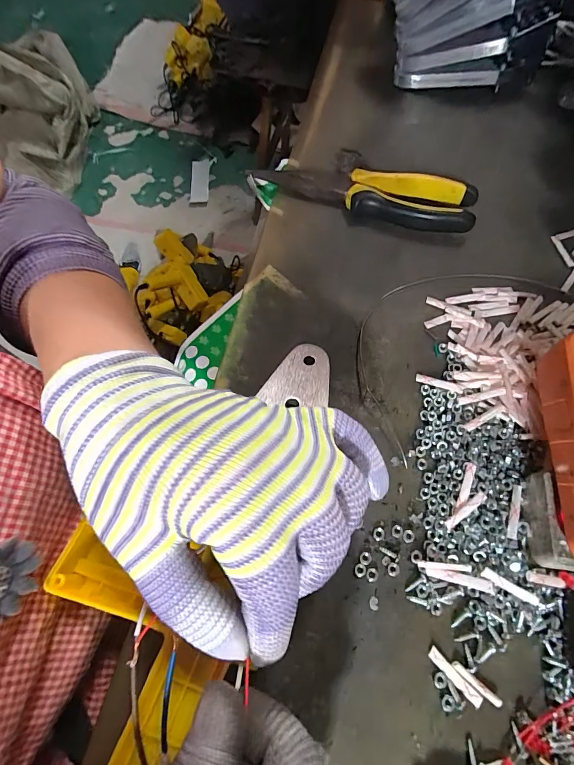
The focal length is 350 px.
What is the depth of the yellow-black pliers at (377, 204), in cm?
30.0
